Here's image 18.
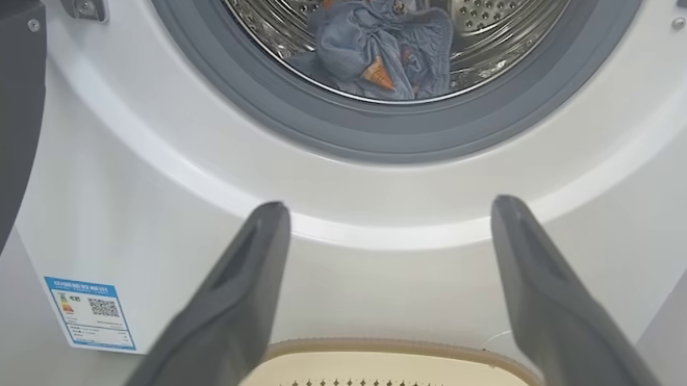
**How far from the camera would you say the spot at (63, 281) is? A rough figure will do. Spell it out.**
fifty centimetres

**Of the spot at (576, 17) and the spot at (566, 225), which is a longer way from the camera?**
the spot at (566, 225)

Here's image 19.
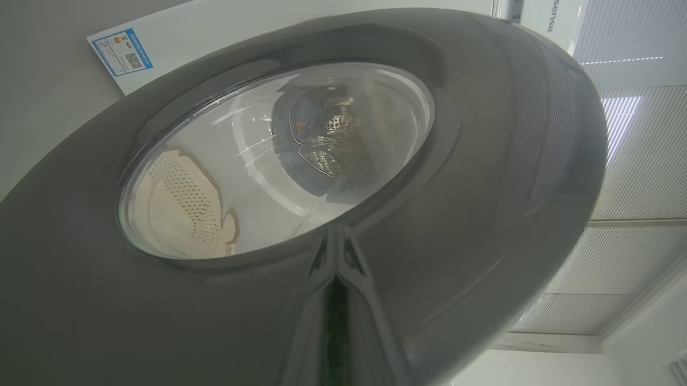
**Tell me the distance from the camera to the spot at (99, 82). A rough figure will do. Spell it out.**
forty-seven centimetres

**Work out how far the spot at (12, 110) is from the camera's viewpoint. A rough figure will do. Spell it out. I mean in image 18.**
twenty-nine centimetres

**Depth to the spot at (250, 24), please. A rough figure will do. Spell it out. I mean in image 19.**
thirty-nine centimetres

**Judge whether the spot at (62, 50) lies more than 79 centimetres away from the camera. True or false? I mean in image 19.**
false

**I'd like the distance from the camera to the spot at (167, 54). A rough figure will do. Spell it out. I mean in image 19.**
forty-five centimetres

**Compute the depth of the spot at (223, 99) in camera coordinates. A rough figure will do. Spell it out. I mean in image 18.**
thirty-seven centimetres

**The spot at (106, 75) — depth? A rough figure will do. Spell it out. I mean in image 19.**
forty-eight centimetres

